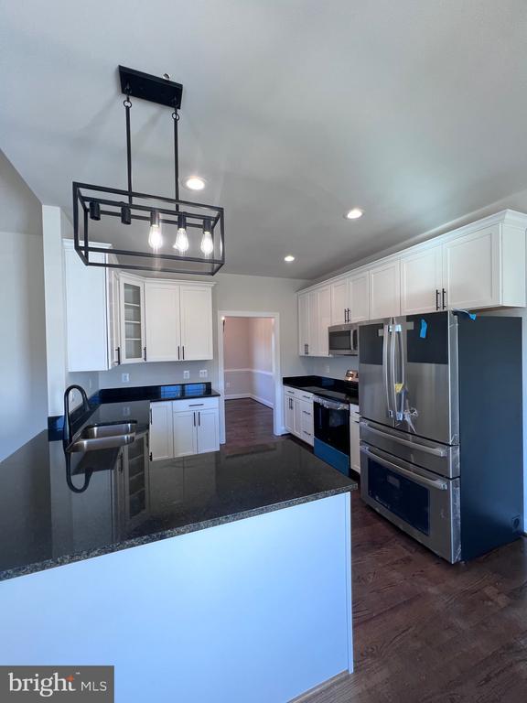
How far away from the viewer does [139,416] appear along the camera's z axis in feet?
8.61

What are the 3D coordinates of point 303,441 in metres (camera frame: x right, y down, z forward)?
(0.63, 1.42, 4.59)

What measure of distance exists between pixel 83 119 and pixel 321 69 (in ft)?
3.80

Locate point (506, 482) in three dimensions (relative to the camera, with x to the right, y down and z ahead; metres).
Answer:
(1.88, 1.01, 2.25)

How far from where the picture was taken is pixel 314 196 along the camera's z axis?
2.24m

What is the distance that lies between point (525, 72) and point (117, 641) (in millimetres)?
2668

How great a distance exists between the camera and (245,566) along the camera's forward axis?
1127 mm

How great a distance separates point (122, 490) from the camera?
4.07 ft

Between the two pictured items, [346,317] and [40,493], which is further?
[346,317]

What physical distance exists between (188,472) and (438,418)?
1.76 metres

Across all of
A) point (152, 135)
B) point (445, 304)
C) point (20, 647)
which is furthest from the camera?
point (445, 304)

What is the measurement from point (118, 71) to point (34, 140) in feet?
2.49

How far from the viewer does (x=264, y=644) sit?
3.86ft

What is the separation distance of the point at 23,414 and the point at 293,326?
382cm

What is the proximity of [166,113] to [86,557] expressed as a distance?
1.85 m

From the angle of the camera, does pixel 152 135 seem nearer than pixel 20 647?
No

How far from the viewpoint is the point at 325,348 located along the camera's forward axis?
4.28 meters

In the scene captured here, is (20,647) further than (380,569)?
No

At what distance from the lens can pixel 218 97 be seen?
1329mm

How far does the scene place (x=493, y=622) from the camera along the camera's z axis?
163 centimetres

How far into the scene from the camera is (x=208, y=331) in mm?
4195

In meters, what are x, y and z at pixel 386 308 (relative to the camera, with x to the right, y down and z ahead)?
(1.33, -0.46, 3.14)

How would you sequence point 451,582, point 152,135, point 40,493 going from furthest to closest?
point 451,582 > point 152,135 > point 40,493
